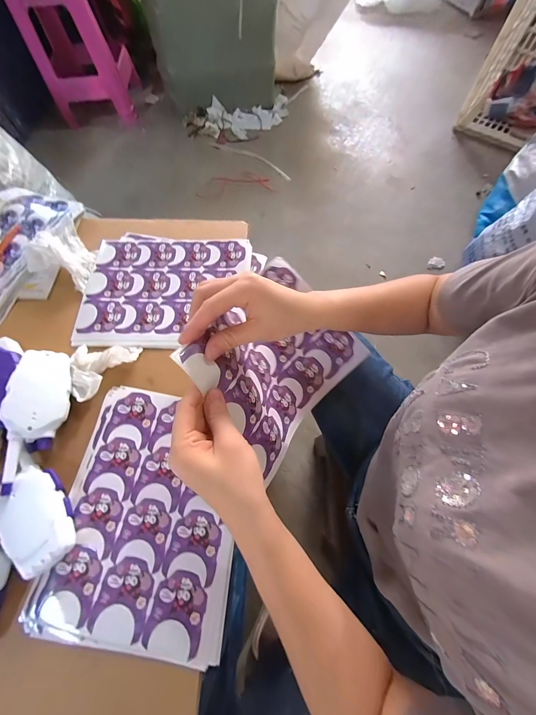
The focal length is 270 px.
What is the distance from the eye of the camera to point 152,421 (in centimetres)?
36.3

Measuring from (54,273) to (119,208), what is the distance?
157.7cm

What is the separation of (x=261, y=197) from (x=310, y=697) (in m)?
1.341

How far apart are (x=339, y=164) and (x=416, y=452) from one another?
1331mm

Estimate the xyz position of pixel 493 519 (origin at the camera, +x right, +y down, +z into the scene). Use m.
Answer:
(0.131, 0.095, 0.159)

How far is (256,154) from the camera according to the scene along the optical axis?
1214 millimetres

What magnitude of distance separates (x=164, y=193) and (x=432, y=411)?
192.0cm

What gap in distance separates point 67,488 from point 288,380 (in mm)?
308

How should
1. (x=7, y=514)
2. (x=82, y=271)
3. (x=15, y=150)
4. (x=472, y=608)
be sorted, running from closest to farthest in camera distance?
1. (x=472, y=608)
2. (x=7, y=514)
3. (x=82, y=271)
4. (x=15, y=150)

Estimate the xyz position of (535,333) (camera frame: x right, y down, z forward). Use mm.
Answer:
(181, -16, 185)

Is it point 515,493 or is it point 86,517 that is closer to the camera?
point 515,493

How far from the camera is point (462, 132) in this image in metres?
1.250

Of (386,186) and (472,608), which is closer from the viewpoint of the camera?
(472,608)

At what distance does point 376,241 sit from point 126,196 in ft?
4.984

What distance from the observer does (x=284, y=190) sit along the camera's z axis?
115.5 cm

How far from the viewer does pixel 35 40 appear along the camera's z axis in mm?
1121

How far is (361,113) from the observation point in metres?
1.399

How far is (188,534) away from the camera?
314 mm

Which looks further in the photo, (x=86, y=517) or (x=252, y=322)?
(x=86, y=517)

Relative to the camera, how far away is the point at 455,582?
0.163 metres

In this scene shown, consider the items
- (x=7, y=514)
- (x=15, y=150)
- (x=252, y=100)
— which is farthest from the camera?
(x=252, y=100)

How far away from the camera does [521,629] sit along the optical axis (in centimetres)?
13.5

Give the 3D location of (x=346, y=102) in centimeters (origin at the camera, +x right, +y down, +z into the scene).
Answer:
(41.2, -133.8, 143.4)
